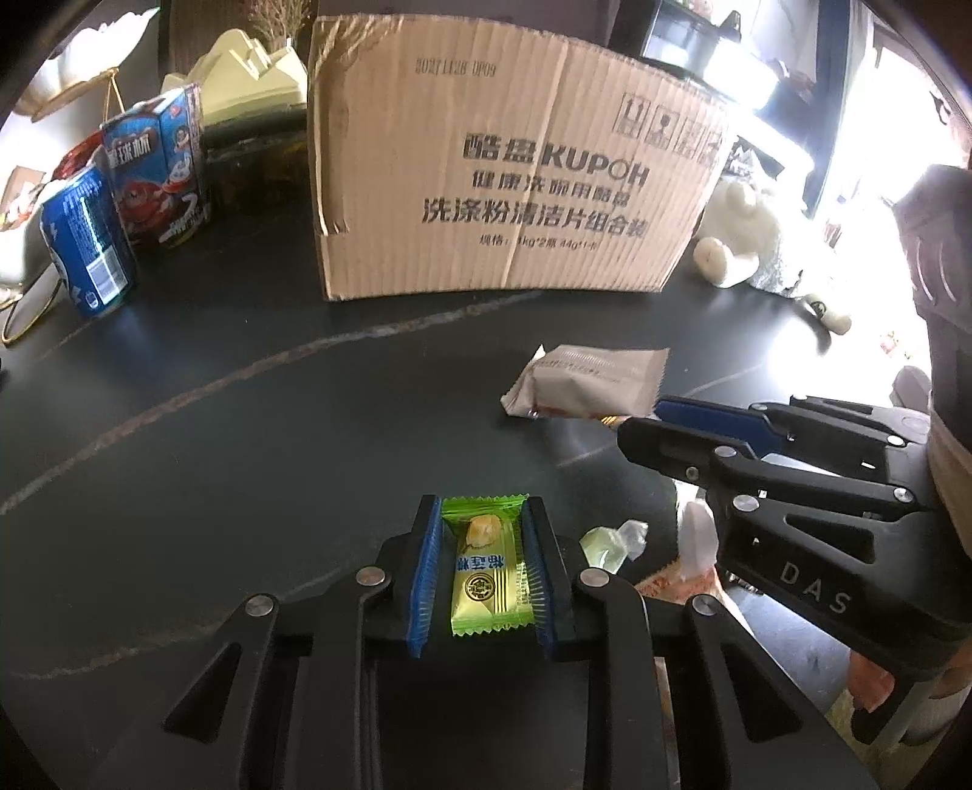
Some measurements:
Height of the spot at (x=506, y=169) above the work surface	8.3 centimetres
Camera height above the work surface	13.9 centimetres
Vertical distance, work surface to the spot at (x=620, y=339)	0.0 centimetres
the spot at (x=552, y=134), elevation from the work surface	10.4 centimetres
